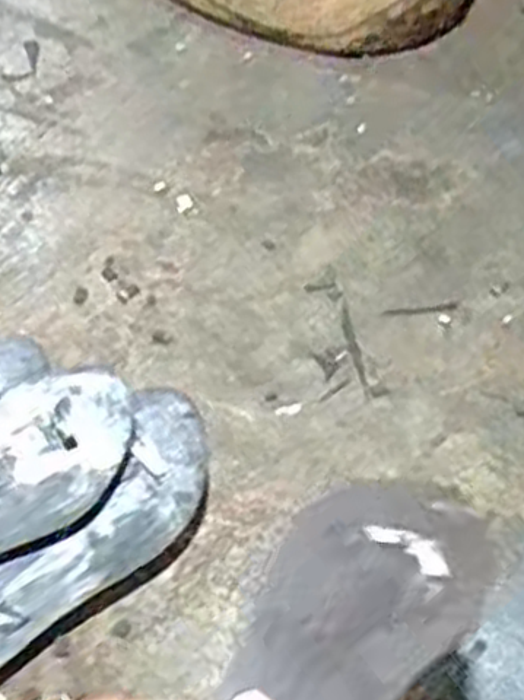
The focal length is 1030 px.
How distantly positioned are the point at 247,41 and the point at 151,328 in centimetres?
36.5

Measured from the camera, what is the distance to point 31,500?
62.9cm

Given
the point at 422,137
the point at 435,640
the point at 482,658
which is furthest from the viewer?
the point at 422,137

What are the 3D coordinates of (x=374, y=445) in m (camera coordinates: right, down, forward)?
(0.080, 0.068, 0.728)

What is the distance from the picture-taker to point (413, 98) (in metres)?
0.97

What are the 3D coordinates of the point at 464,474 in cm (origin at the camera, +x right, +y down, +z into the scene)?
(14.1, 8.7, 71.3)

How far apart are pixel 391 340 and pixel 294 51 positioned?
356 mm

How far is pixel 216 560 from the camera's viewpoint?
668 millimetres

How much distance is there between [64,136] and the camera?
0.92 m

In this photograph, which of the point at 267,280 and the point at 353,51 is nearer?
the point at 267,280

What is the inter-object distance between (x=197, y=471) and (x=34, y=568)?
0.12 meters

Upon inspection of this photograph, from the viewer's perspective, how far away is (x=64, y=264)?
83.2cm

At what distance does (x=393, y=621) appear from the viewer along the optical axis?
17.65 inches

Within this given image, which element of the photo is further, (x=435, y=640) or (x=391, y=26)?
(x=391, y=26)

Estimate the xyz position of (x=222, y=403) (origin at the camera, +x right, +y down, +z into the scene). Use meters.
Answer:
(-0.029, 0.039, 0.750)

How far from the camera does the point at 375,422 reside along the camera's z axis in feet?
2.43

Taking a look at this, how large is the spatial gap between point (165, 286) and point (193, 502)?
0.22m

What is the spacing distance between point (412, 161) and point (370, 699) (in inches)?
23.53

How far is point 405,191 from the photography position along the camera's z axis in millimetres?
893

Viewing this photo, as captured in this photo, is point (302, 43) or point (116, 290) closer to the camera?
point (116, 290)

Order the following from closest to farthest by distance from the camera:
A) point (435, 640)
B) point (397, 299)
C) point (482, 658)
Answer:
point (435, 640)
point (482, 658)
point (397, 299)

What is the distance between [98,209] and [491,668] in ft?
1.60

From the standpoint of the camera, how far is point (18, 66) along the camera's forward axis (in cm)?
98.3
